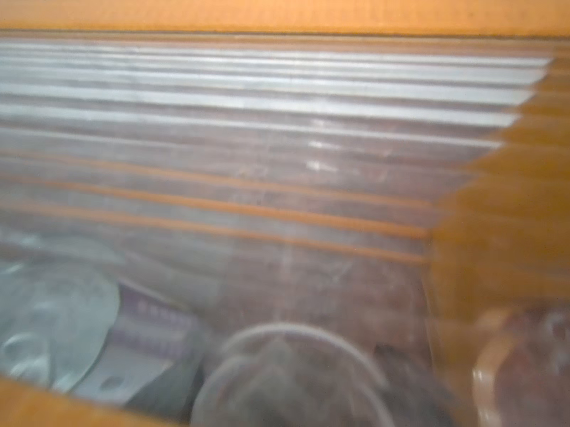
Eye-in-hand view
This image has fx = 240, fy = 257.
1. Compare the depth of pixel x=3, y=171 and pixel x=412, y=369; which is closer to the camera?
Pixel x=412, y=369
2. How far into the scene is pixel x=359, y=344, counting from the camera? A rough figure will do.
7 in
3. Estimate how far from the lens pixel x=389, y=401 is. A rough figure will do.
3 in
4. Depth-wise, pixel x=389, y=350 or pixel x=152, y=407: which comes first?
Pixel x=152, y=407
